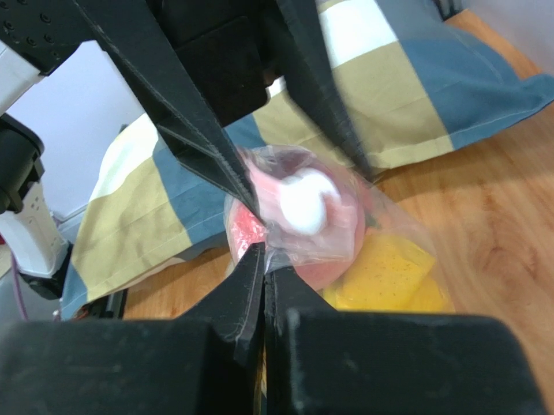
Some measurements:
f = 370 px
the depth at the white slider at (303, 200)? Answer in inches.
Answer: 6.0 inches
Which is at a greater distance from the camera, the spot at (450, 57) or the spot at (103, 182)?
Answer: The spot at (103, 182)
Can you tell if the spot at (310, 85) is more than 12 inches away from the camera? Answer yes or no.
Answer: No
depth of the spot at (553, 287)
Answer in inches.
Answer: 13.3 inches
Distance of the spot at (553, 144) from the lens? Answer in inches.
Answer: 16.2 inches
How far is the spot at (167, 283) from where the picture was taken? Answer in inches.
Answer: 24.1 inches
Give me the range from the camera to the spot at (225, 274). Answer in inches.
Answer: 22.0 inches
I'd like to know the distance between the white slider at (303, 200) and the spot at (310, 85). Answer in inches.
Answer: 2.2 inches
